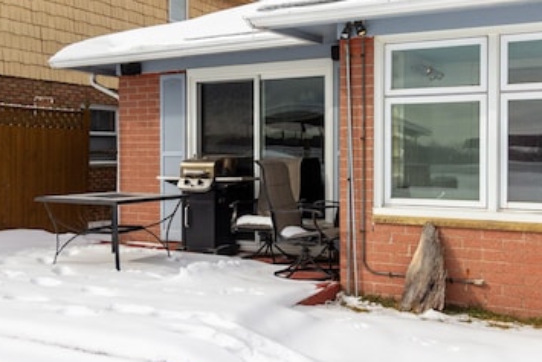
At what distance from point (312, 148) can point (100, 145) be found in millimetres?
6030

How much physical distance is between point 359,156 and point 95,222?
271 inches

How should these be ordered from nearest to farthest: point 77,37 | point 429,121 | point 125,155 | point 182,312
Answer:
point 182,312 → point 429,121 → point 125,155 → point 77,37

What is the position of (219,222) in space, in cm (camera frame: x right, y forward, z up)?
(-58, 786, -46)

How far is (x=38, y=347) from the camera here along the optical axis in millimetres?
4541

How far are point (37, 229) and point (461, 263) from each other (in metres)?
6.41

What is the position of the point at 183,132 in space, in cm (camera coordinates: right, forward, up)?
(-108, 882, 61)

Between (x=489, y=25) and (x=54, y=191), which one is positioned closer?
(x=489, y=25)

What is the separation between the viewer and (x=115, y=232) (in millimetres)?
6876

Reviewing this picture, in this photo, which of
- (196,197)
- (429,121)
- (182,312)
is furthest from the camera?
(196,197)

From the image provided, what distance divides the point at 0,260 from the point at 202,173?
2360 mm

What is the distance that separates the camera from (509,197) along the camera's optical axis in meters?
5.89

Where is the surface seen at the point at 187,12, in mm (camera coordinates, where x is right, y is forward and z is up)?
(-1969, 16693, 3925)

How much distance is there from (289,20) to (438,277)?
97.4 inches

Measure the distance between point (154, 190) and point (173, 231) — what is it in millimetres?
581

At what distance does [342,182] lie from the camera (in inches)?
253

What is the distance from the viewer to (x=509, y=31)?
581 cm

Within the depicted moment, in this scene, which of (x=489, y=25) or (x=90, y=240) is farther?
(x=90, y=240)

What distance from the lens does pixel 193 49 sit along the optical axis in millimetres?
8007

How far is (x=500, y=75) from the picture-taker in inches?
231

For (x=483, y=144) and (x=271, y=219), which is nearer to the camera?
(x=483, y=144)

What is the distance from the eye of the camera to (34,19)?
12373 mm

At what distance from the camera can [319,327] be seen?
523 centimetres
